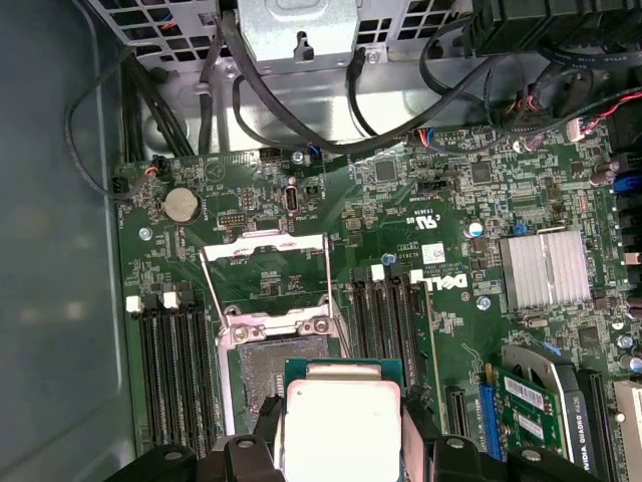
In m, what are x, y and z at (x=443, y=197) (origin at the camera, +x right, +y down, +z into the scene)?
(0.076, -0.030, 0.243)

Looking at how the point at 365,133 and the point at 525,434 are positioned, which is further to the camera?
the point at 365,133

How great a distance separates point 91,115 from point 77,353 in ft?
0.432

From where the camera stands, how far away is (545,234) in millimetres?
233

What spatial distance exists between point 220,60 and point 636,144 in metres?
0.261

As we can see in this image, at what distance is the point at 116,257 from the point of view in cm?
23.4

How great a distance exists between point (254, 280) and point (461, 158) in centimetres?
14.7

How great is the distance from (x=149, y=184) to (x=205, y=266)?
0.061 meters

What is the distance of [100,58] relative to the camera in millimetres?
239

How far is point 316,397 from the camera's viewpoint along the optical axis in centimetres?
14.7

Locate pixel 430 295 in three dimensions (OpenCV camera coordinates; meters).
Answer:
(0.067, 0.030, 0.239)

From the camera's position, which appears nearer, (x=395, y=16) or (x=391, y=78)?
(x=395, y=16)

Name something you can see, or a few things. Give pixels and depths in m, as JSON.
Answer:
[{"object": "cpu", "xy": [341, 421], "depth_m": 0.146}, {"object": "green motherboard", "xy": [400, 202], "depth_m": 0.242}]

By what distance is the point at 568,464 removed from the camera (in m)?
0.099

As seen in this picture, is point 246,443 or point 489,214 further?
point 489,214

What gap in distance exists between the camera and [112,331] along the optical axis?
0.224 metres

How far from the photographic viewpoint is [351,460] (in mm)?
145

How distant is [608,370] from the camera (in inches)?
9.38
